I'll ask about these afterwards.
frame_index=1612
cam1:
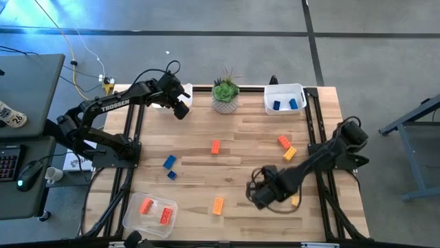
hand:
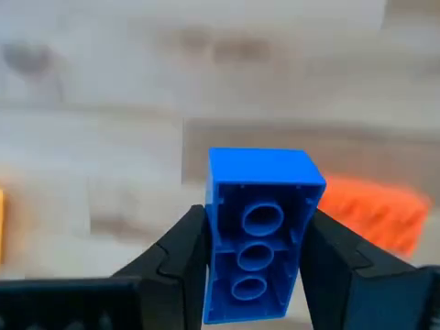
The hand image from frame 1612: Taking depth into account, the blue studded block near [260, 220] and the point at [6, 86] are 19.2 cm apart.
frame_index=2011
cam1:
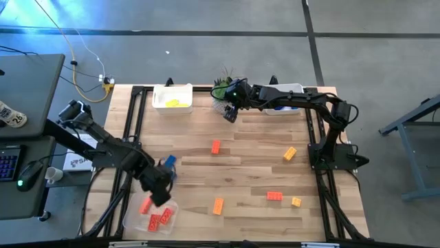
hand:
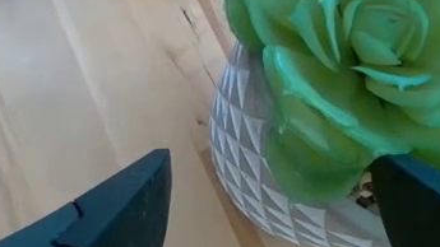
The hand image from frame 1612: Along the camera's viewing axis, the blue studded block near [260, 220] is 9.0 cm out.
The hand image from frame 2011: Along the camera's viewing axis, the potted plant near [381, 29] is 11.2 cm out.
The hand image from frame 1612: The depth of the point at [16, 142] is 19.9 cm.
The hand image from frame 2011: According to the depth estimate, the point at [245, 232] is 24.7 cm from the camera.
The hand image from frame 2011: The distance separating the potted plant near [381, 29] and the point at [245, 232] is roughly 16.5 cm.
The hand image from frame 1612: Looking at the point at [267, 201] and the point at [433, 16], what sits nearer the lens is the point at [267, 201].
